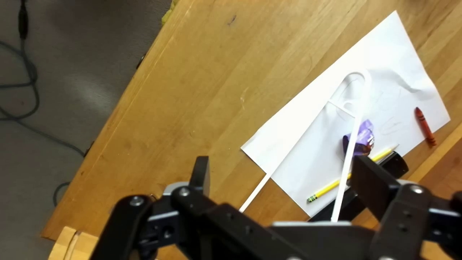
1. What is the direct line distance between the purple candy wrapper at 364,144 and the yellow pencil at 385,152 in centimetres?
8.0 cm or so.
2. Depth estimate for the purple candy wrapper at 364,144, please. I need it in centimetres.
It's roughly 37.4 cm from the lens.
